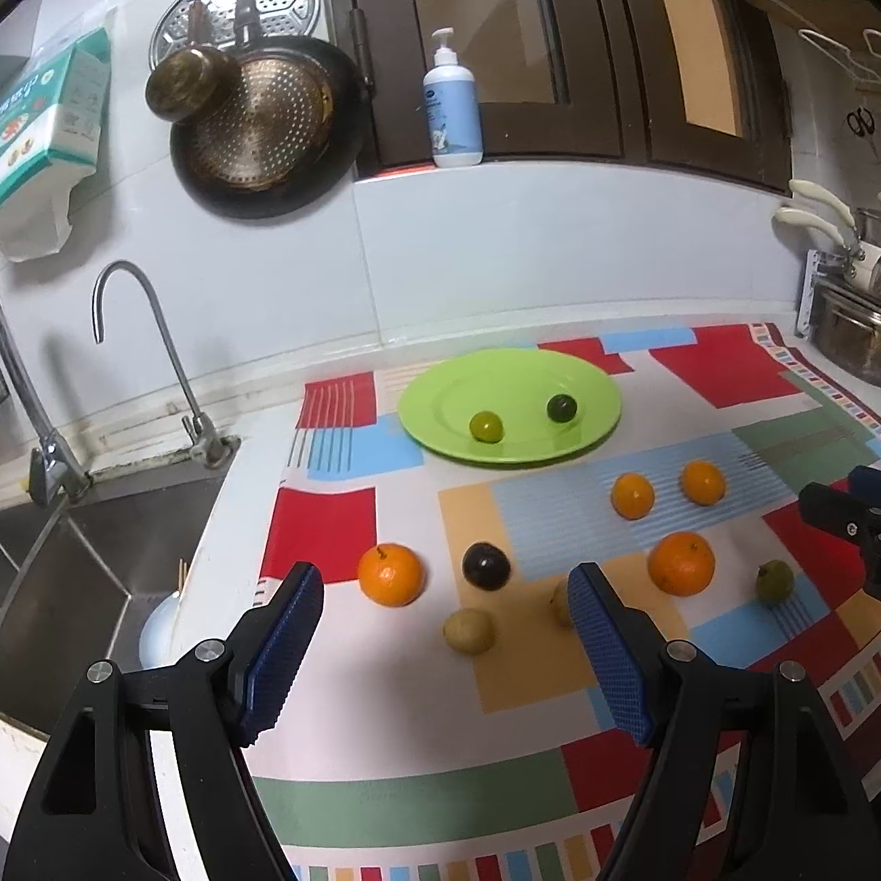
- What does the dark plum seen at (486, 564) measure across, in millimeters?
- 31mm wide.
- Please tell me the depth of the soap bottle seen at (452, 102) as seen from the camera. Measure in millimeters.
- Looks like 331mm.
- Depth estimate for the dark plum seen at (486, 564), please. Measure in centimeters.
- It's about 23.8cm away.
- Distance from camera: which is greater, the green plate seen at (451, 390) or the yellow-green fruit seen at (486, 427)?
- the green plate
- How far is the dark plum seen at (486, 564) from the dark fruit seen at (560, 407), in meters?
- They're about 0.183m apart.
